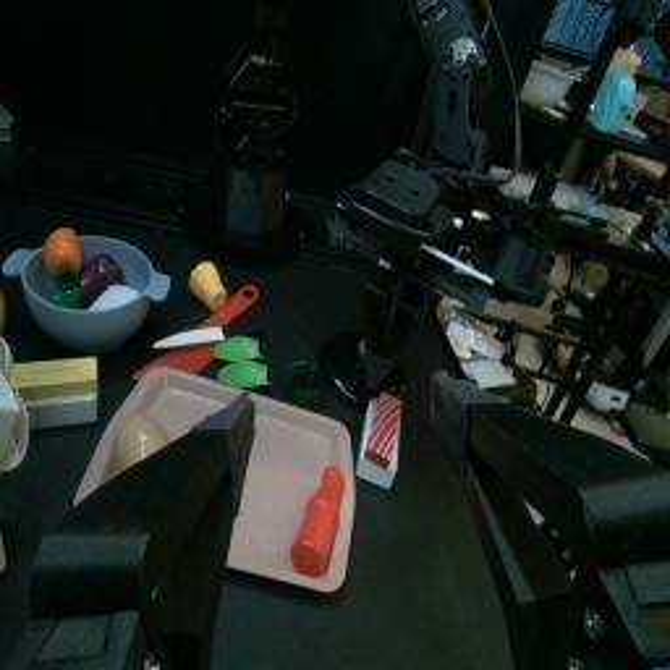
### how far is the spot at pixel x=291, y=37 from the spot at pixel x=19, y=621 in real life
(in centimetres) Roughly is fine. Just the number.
69

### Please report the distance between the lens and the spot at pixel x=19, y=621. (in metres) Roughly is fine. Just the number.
0.27

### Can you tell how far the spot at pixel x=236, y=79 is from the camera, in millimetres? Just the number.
567

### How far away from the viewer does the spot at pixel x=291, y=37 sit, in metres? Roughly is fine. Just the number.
0.70

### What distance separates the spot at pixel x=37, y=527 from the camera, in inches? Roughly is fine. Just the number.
12

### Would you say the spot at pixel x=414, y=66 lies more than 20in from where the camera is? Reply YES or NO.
YES.

